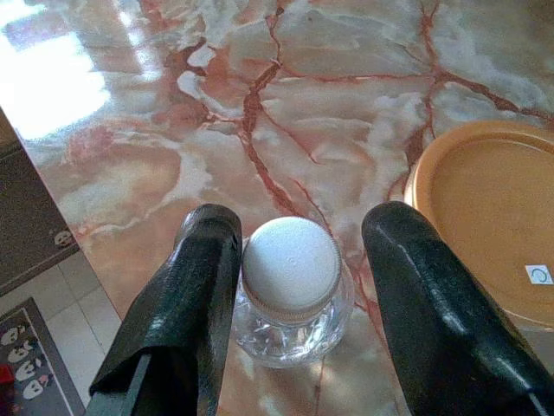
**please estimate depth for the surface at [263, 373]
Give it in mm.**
Estimated at 189 mm.

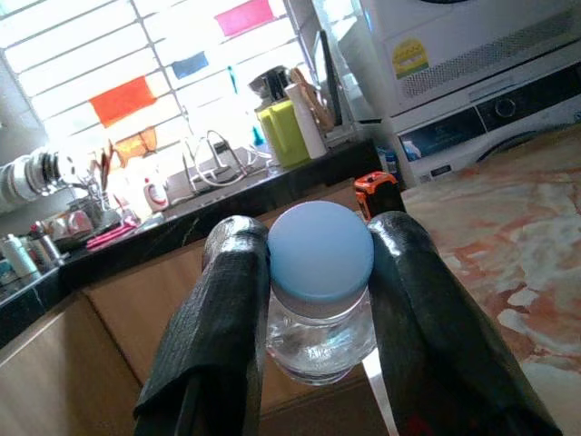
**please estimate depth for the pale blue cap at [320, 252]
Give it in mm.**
Estimated at 93 mm.

